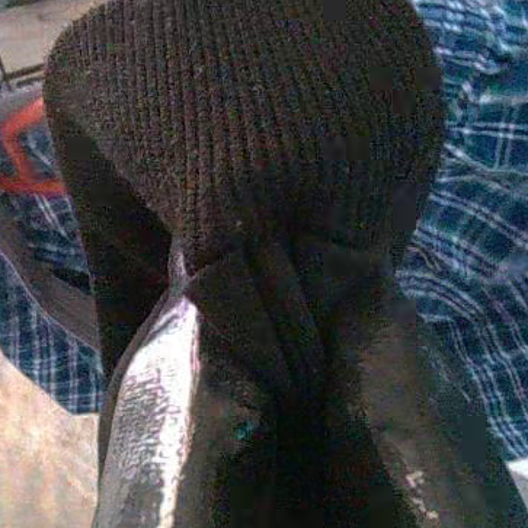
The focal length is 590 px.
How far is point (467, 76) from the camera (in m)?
0.18
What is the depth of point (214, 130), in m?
0.07
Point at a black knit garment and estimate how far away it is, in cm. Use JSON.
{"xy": [264, 104], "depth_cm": 6.7}
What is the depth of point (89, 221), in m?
0.11
